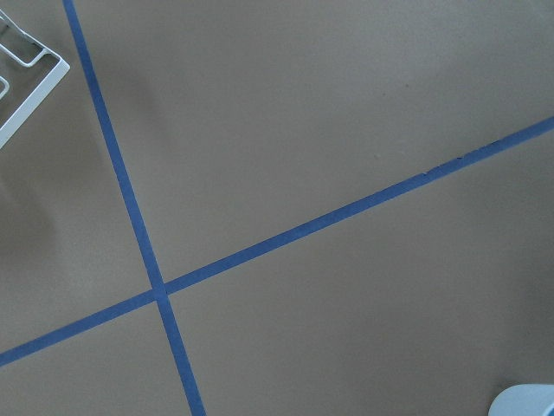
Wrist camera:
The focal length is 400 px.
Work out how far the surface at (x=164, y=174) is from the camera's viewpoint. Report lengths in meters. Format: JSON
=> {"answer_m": 0.350}
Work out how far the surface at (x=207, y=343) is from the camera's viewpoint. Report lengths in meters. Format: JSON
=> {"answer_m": 0.311}
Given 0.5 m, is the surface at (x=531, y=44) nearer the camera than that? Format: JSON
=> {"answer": true}
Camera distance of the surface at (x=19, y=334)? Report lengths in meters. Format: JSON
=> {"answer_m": 0.327}
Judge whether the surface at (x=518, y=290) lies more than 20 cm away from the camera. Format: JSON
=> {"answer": true}
